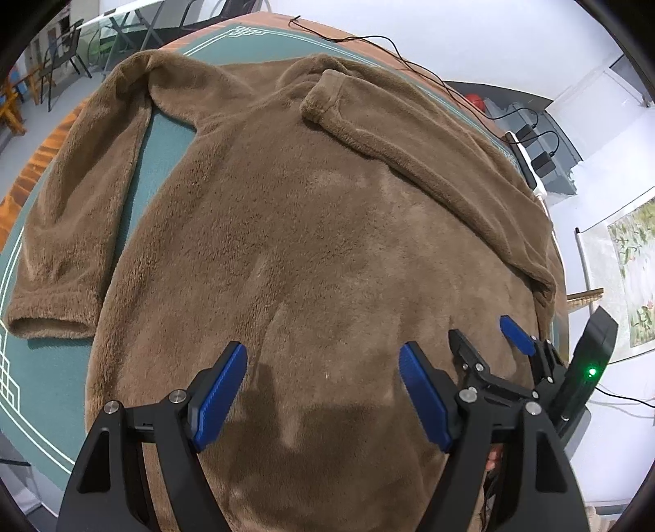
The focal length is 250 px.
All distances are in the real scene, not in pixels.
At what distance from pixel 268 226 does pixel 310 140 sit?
0.338 ft

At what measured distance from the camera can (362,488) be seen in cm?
12.7

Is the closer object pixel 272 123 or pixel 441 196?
pixel 272 123

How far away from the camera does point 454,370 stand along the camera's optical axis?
18.1cm

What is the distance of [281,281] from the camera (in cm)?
15.8

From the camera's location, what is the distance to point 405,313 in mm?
181

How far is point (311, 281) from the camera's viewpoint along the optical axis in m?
0.165

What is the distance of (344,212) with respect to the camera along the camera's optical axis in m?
0.191

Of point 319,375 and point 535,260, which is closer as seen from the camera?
point 319,375

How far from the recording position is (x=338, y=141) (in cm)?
21.7

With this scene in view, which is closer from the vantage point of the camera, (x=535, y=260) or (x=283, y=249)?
(x=283, y=249)

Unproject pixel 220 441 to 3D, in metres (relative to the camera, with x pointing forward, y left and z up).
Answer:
(0.115, 0.059, -0.093)

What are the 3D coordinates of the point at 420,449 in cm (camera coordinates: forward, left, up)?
(15.1, -7.5, -13.1)

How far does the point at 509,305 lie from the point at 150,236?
0.345 meters

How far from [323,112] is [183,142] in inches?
5.23

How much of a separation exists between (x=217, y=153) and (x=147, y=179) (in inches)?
2.62

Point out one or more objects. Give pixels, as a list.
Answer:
- power strip (526, 164)

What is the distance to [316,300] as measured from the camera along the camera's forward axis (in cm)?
16.2
